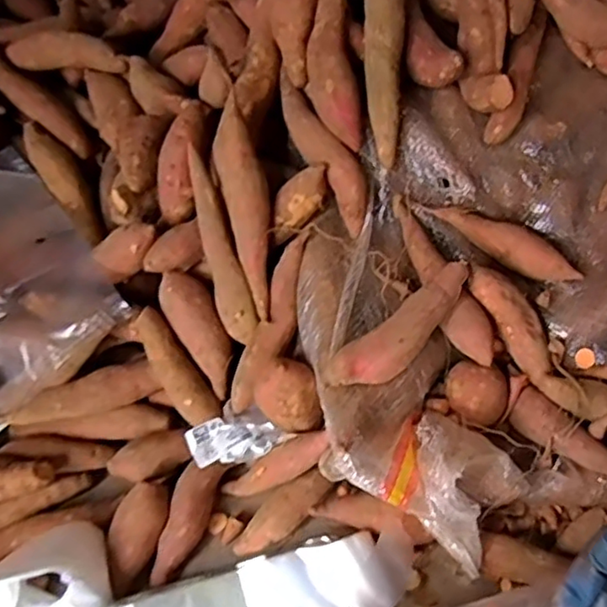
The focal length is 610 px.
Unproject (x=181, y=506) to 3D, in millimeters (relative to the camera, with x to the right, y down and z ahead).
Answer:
(-87, 154, 480)

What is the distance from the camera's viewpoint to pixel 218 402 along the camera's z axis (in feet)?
1.663

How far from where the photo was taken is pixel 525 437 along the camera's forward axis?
0.443m

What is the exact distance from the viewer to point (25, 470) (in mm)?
497

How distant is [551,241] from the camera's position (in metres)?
0.488

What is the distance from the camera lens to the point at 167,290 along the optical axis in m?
0.510

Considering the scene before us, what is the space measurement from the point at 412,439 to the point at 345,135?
23.8 cm

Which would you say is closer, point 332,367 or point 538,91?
point 332,367

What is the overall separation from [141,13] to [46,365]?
0.375 m

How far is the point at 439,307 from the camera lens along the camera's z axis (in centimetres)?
43.0

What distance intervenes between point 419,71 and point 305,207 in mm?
142

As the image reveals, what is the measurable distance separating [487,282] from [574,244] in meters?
0.101

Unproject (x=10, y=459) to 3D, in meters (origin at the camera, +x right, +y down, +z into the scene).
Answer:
(-0.221, 0.123, 0.521)

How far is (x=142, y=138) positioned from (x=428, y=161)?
23.1cm

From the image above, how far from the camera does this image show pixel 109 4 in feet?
2.311

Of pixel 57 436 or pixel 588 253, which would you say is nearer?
pixel 588 253

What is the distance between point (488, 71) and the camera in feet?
1.565

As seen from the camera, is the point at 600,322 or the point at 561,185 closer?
the point at 600,322

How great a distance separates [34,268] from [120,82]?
0.668 feet

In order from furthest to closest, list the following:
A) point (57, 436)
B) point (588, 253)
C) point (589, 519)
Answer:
point (57, 436), point (588, 253), point (589, 519)

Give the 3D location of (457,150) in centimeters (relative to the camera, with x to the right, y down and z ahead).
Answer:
(12.9, -12.5, 49.3)

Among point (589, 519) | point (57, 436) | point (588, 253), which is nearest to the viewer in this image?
point (589, 519)

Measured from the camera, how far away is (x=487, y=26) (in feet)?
1.573
